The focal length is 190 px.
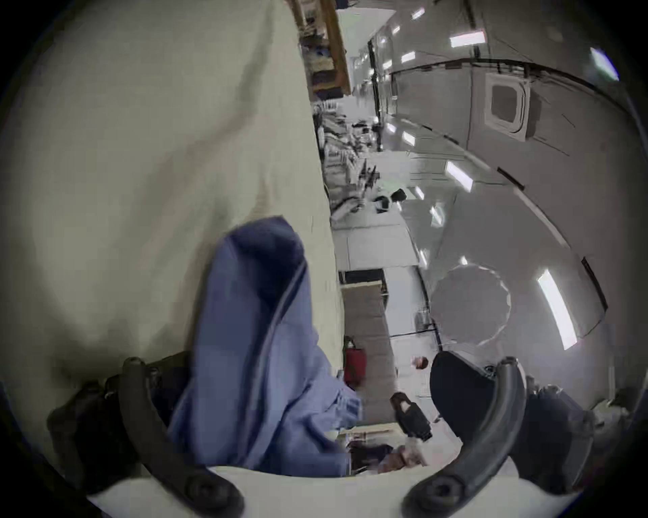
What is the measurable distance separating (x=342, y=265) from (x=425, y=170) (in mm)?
4697

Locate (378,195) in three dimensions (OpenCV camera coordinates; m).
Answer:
(0.781, -0.924, 2.586)

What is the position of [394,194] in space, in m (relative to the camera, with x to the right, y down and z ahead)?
(1.049, -0.971, 2.639)

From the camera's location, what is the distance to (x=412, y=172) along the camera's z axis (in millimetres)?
5358

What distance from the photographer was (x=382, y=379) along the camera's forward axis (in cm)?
105.9

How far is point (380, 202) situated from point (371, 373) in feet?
7.09

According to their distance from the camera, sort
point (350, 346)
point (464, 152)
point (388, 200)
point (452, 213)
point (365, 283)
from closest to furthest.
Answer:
point (350, 346) < point (365, 283) < point (388, 200) < point (464, 152) < point (452, 213)

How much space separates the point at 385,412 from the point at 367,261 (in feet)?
8.24

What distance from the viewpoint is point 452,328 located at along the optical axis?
4.745 feet

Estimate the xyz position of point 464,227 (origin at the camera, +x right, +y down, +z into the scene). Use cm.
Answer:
(500.7, -116.5, 560.2)

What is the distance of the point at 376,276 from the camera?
4.83 m

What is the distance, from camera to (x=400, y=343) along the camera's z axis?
6.05 m

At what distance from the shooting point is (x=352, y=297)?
5.120 feet

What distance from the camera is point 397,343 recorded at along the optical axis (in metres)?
6.07

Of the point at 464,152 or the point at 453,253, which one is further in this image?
the point at 453,253

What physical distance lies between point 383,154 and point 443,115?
3.37 metres

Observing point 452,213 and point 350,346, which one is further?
point 452,213

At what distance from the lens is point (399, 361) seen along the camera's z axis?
18.696 ft

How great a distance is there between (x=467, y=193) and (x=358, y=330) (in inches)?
256.34

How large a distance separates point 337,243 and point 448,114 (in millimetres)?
6506

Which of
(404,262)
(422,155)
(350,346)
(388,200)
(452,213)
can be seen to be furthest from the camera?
(452,213)

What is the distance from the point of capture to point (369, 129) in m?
2.94

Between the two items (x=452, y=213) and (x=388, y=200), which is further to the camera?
(x=452, y=213)
